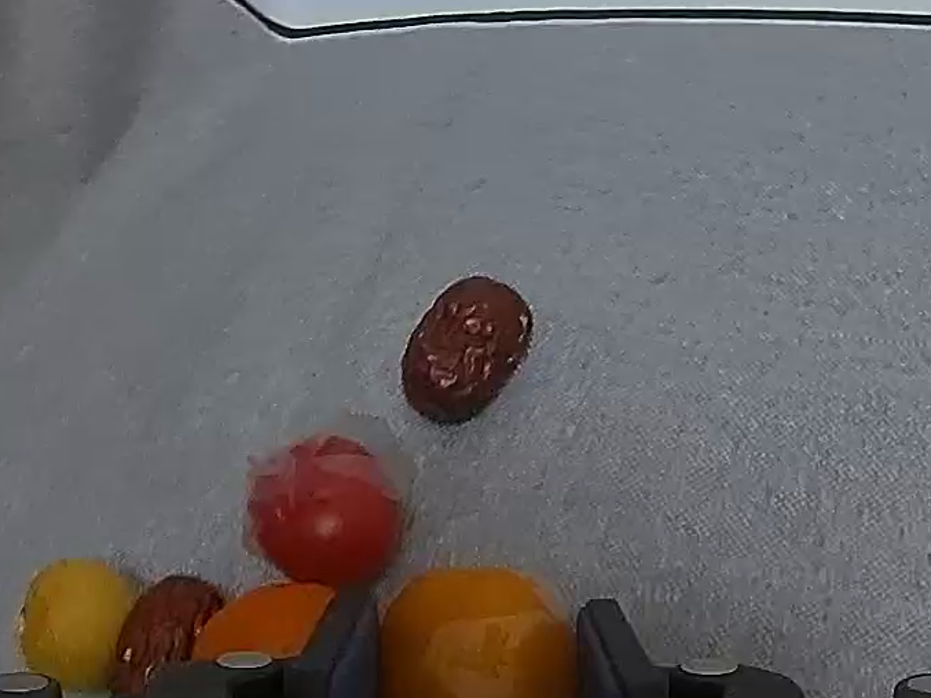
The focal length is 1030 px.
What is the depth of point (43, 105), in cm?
29.6
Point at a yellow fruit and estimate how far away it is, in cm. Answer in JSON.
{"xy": [74, 620], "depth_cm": 19.5}
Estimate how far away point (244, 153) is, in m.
0.314
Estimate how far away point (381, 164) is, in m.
0.290
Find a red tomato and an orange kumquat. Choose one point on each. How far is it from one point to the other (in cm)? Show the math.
Red tomato: pixel (329, 510), depth ≈ 19.2 cm
Orange kumquat: pixel (480, 680), depth ≈ 14.5 cm
Offset across the image ≈ 3.4 cm
Depth offset = 19.2 − 14.5 = 4.7 cm
Distance = √(offset across the image² + depth offset²) = √(3.4² + 4.7²) = 5.8 cm
